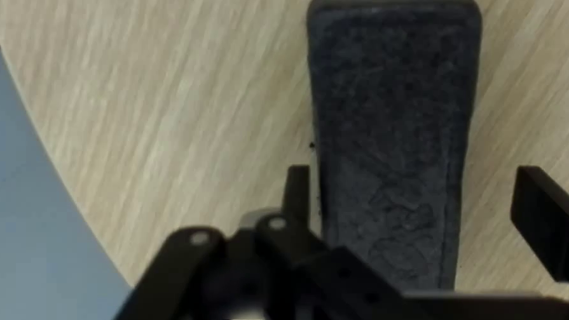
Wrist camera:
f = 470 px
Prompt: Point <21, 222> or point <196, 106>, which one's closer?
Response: Point <196, 106>

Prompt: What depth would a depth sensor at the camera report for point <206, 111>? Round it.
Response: 7in

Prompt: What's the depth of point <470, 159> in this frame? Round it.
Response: 7in

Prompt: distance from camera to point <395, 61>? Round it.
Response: 5in

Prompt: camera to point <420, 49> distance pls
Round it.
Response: 5in

